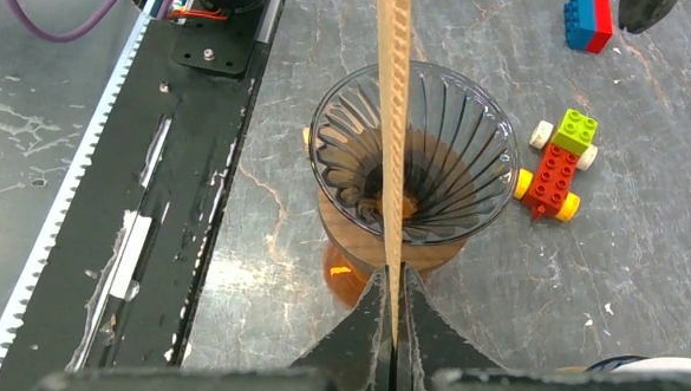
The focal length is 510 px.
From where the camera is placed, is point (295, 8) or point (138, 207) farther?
point (295, 8)

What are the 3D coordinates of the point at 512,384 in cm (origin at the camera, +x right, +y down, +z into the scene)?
(1.1, 1.2, 3.2)

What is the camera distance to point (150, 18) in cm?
54.3

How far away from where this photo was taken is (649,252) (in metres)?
0.458

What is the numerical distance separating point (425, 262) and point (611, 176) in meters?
0.309

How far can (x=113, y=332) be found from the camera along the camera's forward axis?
0.403 m

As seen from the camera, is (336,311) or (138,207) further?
(138,207)

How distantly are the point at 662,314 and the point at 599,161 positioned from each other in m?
0.162

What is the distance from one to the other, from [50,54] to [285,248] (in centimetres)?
29.3

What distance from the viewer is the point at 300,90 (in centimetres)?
51.6

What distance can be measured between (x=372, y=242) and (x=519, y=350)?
21.4 cm

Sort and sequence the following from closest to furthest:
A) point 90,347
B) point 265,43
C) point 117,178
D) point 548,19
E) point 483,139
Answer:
point 483,139 < point 90,347 < point 117,178 < point 265,43 < point 548,19

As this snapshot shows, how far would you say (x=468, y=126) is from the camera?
289 millimetres

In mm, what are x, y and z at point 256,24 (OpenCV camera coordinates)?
(-87, -172, 536)

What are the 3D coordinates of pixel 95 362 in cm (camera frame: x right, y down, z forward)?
(-18.4, 12.4, 39.3)

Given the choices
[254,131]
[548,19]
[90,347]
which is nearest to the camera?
[90,347]

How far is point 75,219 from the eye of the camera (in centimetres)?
44.1

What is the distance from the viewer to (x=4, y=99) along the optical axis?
1.601ft

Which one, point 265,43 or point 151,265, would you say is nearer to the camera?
point 151,265

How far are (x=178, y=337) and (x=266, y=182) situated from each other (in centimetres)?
14.9

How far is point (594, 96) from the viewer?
0.537m

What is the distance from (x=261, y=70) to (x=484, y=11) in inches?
10.38

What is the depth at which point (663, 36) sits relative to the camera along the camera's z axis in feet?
1.921
